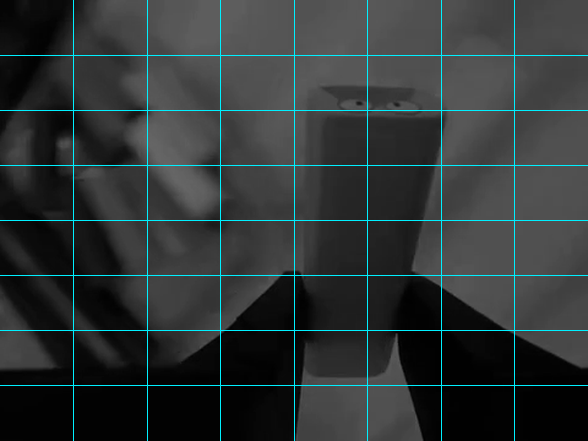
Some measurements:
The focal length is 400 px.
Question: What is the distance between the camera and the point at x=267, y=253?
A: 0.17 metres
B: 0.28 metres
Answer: B

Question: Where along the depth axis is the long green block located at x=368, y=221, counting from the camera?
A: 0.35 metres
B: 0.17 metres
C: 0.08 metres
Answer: C

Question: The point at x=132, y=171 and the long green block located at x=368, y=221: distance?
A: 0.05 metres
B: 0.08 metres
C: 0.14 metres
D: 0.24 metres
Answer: D

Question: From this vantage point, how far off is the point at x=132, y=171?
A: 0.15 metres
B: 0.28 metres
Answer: B

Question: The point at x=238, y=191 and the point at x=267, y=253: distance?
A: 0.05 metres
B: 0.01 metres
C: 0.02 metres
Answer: A

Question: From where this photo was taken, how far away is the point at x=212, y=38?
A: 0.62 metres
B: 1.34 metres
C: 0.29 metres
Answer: C

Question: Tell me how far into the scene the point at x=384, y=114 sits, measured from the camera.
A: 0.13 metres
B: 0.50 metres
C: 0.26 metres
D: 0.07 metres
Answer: D

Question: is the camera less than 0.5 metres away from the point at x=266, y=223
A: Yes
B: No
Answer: A

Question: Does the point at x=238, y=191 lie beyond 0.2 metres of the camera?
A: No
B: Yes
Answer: B

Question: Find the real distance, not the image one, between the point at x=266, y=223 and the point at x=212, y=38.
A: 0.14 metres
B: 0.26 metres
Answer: A

